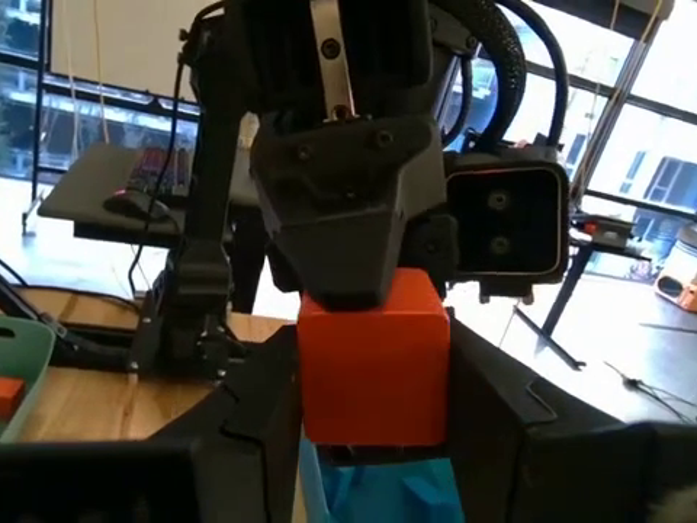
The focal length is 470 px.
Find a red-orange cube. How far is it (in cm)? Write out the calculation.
Location: (2, 392)
Endpoints: (0, 419), (4, 378)
Apparent size = √((4 − 0)² + (419 − 378)²) = 41 px
True size ≈ 4.0 cm
Distance from the camera = focal length × true size / apparent size = 470 × 4.0 / 41 = 45.9 cm
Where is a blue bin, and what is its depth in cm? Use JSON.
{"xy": [386, 493], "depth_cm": 51.7}
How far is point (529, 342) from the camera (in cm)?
310.2
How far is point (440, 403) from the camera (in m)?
0.092
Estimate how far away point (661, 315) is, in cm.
419.4
